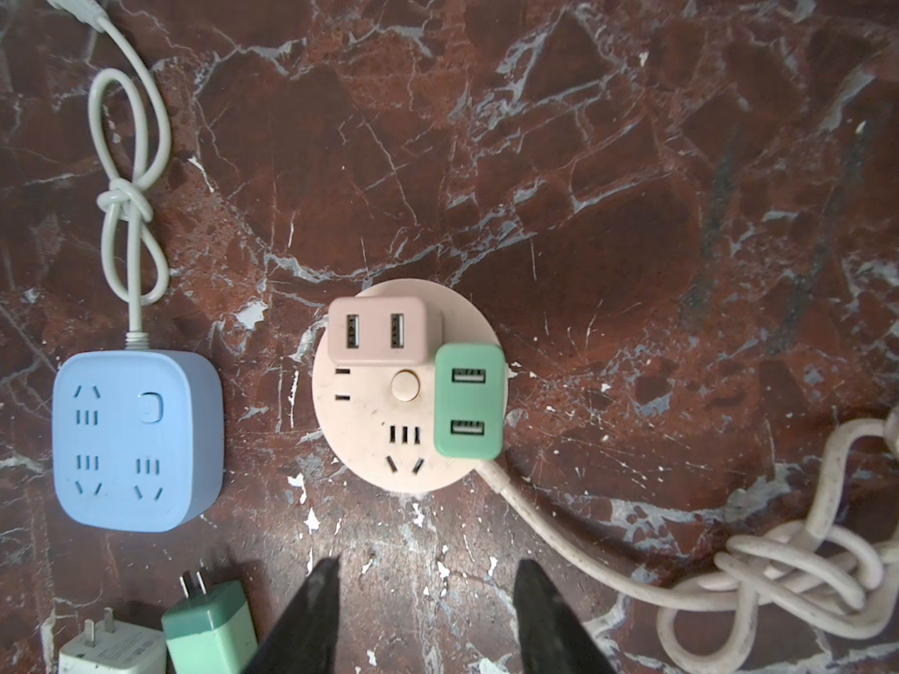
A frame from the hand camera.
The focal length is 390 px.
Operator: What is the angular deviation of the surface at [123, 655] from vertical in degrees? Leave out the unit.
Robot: 0
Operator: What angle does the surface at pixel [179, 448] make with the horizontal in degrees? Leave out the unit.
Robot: 4
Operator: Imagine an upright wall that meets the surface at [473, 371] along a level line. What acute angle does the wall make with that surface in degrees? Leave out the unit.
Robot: 90
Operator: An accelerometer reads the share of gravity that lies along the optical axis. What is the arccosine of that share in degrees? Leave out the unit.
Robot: 7
